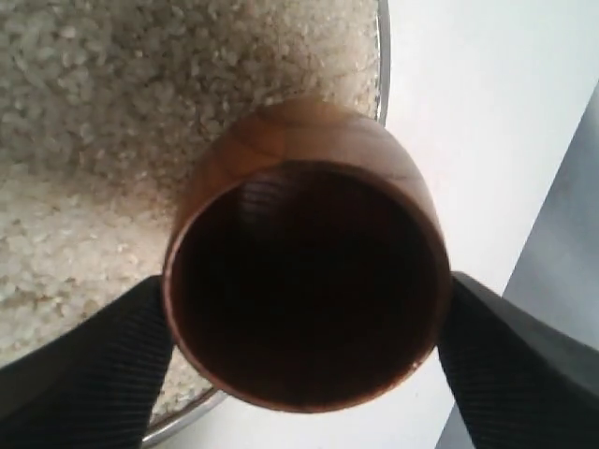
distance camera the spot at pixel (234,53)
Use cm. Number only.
14.6
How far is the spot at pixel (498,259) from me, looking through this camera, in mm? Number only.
435
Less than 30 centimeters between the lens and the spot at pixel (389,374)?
Yes.
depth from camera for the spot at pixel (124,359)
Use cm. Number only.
9.0
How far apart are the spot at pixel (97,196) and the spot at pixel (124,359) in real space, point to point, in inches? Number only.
2.4
